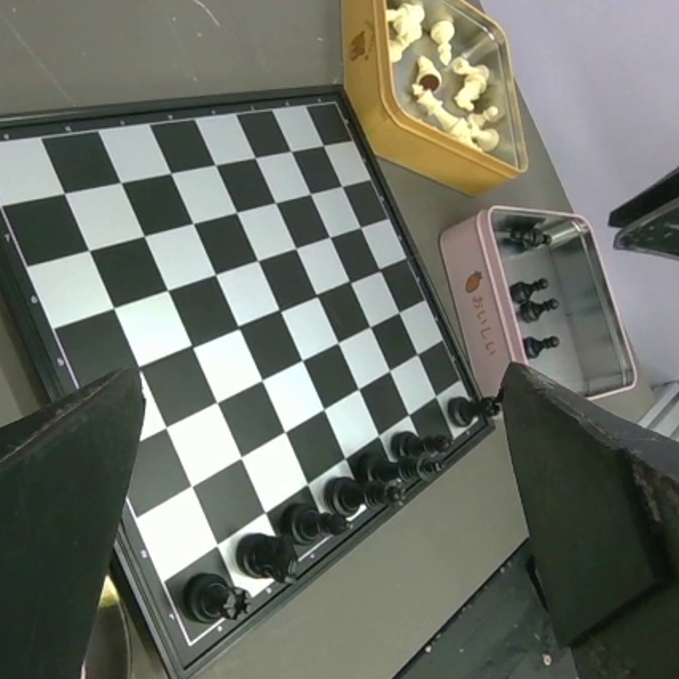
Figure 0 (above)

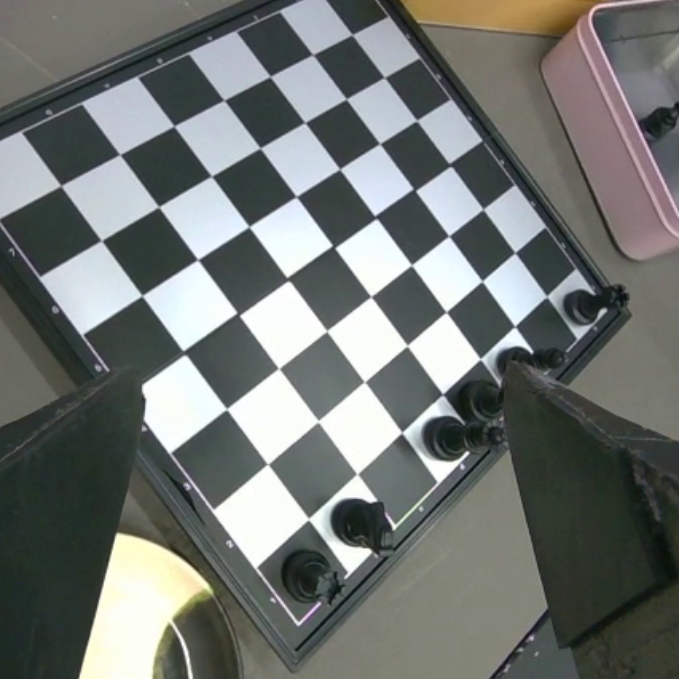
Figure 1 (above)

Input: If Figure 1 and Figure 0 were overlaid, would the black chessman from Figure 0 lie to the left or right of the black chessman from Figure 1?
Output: Left.
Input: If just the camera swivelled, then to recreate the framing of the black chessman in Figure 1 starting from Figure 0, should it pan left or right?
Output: Left.
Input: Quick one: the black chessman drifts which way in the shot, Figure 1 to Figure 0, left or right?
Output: Left.
